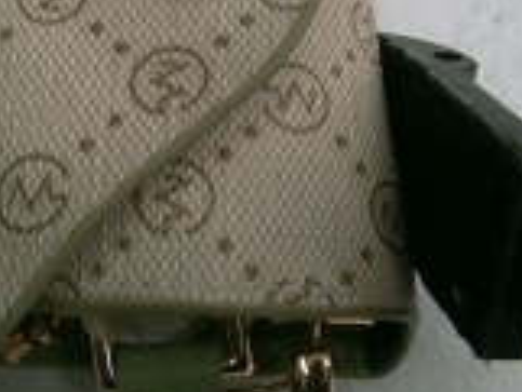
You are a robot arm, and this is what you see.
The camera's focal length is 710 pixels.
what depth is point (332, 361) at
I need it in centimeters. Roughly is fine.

9 cm

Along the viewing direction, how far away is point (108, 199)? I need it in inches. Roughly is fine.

3 in

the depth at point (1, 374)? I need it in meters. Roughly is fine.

0.09 m

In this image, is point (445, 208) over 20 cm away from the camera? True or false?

false

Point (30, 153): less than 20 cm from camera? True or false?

true

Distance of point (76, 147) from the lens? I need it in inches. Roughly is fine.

3 in

